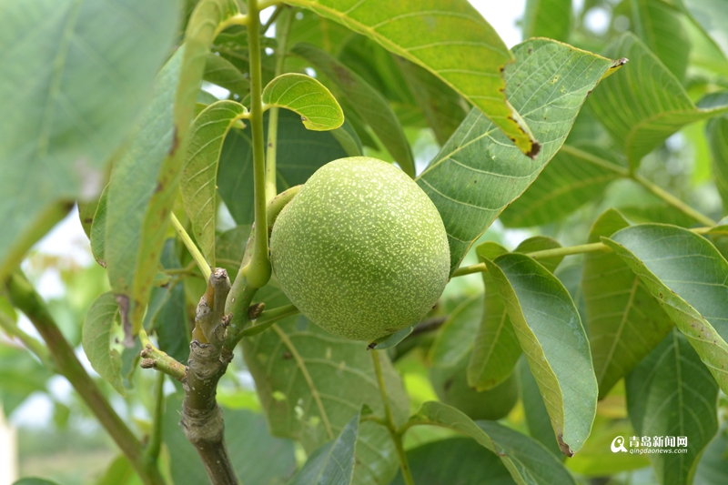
Operator: Looking at the picture, what's the actual width of the green walnut fruit at (361,249), in centimetres? Tell me briefly.
Robot: Just about 4.3 cm.
Operator: Find the true width of the twig at (390,421). Measure in centimetres. Answer in a sentence.
Robot: I'd estimate 0.3 cm.
Operator: Looking at this photo, what's the depth of the leaf stem at (552,254), in centimetres? Tell me briefly.
Robot: About 26.7 cm from the camera.
